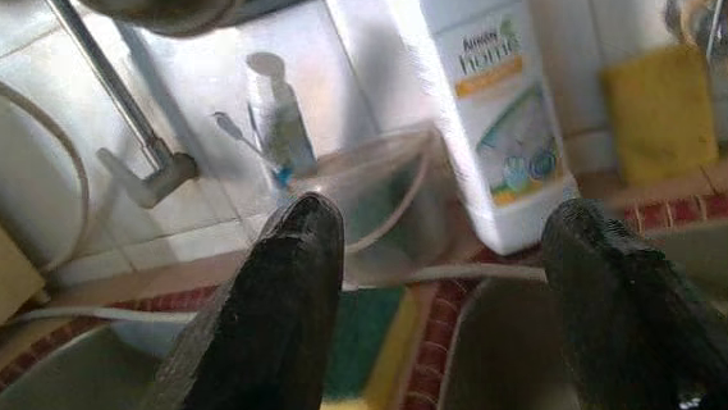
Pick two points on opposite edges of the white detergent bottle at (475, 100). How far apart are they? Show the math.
True size ≈ 7.4 cm
Endpoints: (435, 116), (546, 73)
Apparent size = √((546 - 435)² + (116 - 73)²) = 119 px
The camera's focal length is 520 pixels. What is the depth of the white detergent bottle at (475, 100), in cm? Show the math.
Depth = focal length × true size / apparent size = 520 × 7.4 / 119 = 32.3 cm
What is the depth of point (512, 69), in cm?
31.2
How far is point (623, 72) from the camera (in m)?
0.35
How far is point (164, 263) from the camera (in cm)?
61.5
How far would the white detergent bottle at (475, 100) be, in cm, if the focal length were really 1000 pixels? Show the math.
Depth = focal length × true size / apparent size = 1000 × 7.4 / 119 = 62.2 cm
